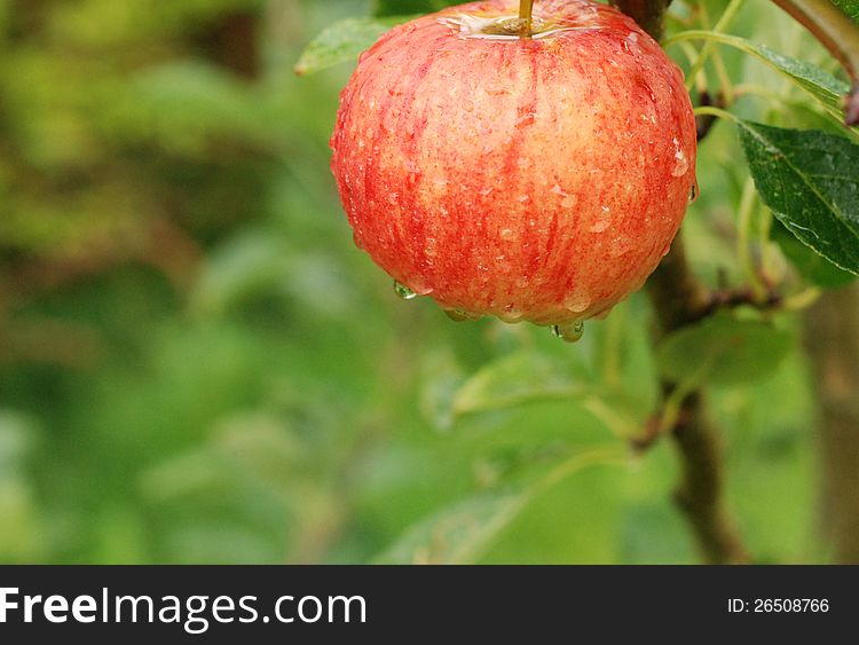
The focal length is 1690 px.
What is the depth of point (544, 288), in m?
0.315
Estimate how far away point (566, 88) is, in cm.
30.2
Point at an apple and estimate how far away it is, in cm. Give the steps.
Position in the image: (517, 157)
Opposite edges: (335, 154), (692, 164)
Size in the image = √((692 - 335)² + (164 - 154)²) = 357 px
Physical size ≈ 6.5 cm
Depth = focal length × physical size / size in the image = 1690 × 6.5 / 357 = 30.8 cm
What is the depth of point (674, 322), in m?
0.389
